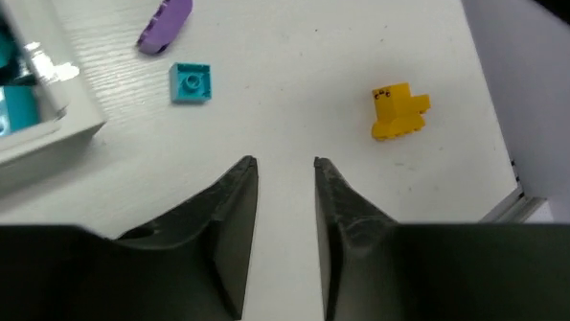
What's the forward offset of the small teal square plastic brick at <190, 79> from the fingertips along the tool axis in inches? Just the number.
6.4

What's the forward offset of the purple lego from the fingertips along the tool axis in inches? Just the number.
7.0

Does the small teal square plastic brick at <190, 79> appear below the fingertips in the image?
no

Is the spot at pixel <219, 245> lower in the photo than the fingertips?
yes

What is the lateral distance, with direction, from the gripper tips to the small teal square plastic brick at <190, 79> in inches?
3.7 left

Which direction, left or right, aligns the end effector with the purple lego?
left

